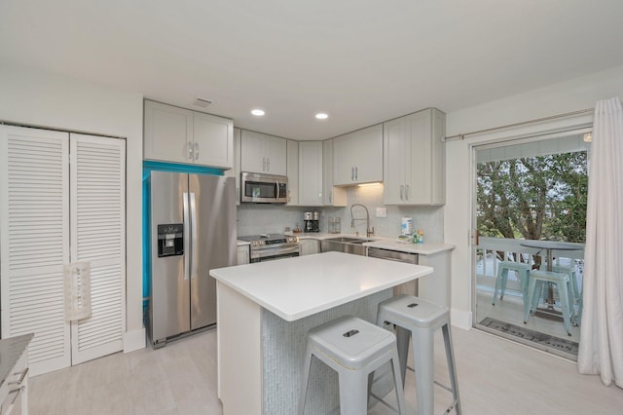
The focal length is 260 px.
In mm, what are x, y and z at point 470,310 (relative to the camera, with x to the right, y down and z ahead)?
(1800, 1162, 2955)

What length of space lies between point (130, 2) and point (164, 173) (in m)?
1.47

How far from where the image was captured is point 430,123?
2939 millimetres

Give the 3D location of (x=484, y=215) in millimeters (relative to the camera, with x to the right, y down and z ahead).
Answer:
(1980, 95, 2994)

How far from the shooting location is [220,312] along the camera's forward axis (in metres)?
1.71

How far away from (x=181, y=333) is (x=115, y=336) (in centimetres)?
57

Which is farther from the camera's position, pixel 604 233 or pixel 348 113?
pixel 348 113

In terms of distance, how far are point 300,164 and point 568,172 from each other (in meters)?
3.22

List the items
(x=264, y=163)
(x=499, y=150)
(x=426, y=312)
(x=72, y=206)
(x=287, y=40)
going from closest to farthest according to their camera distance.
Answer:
(x=426, y=312) < (x=287, y=40) < (x=72, y=206) < (x=499, y=150) < (x=264, y=163)

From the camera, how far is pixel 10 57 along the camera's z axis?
1.94m

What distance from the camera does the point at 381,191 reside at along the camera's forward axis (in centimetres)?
392

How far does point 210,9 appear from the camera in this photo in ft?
4.91

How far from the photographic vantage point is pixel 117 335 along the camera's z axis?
244 cm

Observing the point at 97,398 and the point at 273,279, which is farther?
the point at 97,398

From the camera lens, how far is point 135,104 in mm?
2523

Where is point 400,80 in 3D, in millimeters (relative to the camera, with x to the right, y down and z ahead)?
(789, -1125, 2314)

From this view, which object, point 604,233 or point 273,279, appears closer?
point 273,279

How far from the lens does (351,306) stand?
1764 millimetres

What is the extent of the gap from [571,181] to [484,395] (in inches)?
80.6

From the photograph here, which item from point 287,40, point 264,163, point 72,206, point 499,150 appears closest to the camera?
point 287,40

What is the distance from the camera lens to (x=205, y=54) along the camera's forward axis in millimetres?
1924

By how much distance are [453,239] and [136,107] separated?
144 inches

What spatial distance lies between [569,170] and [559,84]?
793mm
